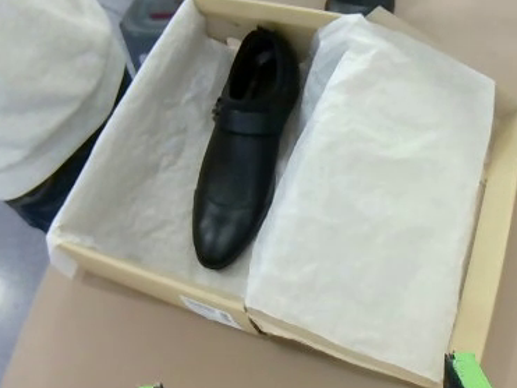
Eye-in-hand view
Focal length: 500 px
How much length does the shoe at (236, 179) have?
25.4cm
Give me the range from the camera to the white tissue paper at (357, 263).
41.8cm
Can you estimate how wide the shoe at (236, 179) actually is?
7.0cm
